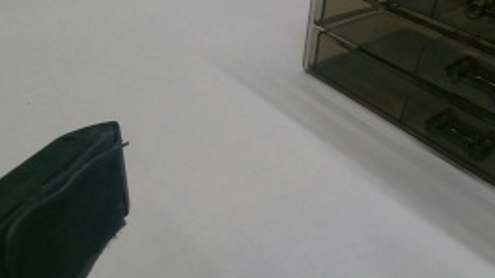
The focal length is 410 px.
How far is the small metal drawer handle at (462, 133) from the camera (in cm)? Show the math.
Actual size ≈ 3.2 cm
Edge pixels: (434, 116), (490, 150)
Size in pixels = √((490 − 434)² + (150 − 116)²) = 66 px
Distance from the camera = focal length × actual size / size in pixels = 410 × 3.2 / 66 = 19.9 cm
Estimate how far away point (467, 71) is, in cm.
19.8
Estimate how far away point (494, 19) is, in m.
0.18
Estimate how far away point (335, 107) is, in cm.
25.6
